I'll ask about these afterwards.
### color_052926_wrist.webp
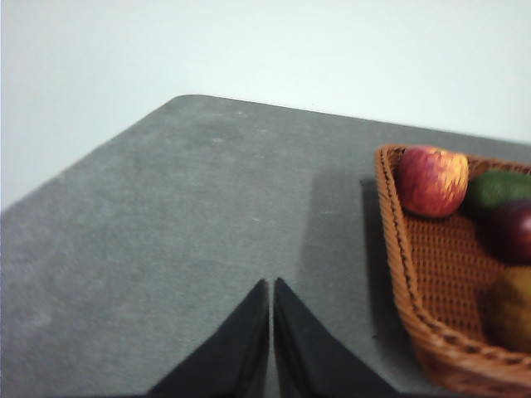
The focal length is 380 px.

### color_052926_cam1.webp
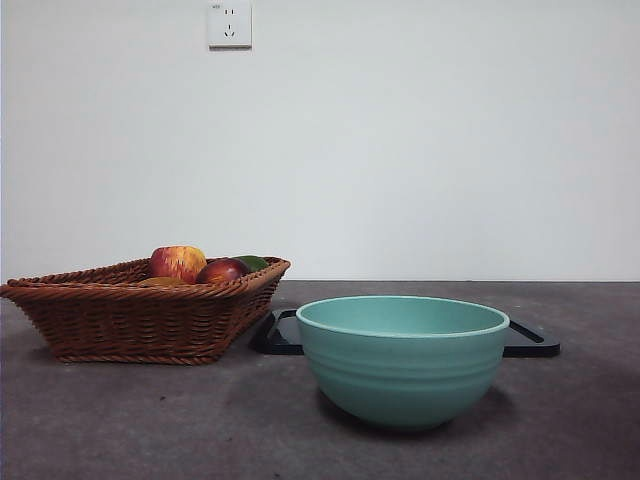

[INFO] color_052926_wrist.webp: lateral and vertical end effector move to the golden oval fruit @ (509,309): right by 0.15 m and down by 0.08 m
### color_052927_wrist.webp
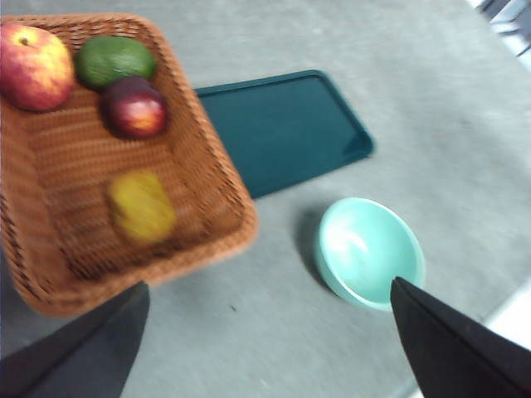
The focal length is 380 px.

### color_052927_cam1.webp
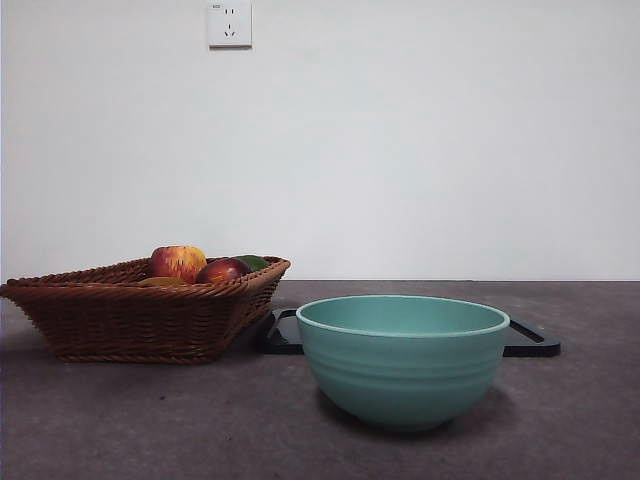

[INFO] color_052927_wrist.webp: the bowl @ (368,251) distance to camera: 0.46 m
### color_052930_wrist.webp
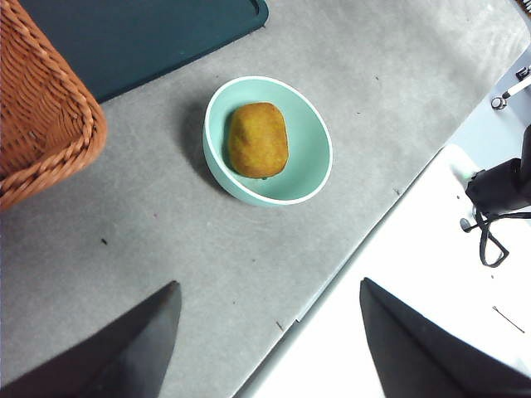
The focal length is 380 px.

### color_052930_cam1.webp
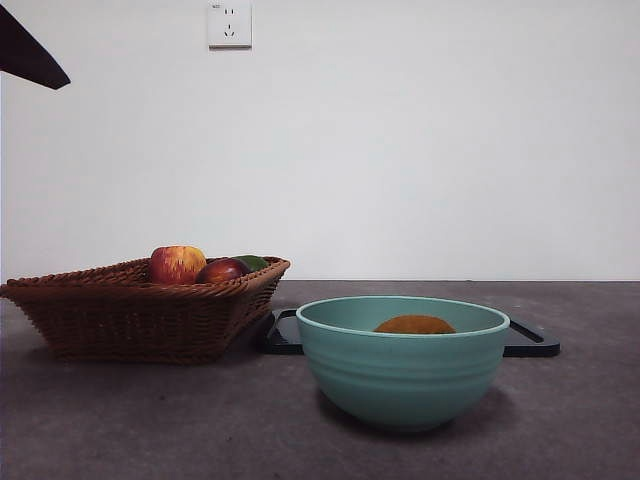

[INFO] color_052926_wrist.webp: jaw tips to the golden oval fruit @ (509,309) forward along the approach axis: 0.10 m
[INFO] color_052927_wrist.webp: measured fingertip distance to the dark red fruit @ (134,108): 0.30 m
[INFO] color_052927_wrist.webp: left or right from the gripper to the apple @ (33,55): left
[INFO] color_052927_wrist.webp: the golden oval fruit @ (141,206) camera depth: 0.33 m
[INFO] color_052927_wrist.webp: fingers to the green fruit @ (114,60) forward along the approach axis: 0.31 m
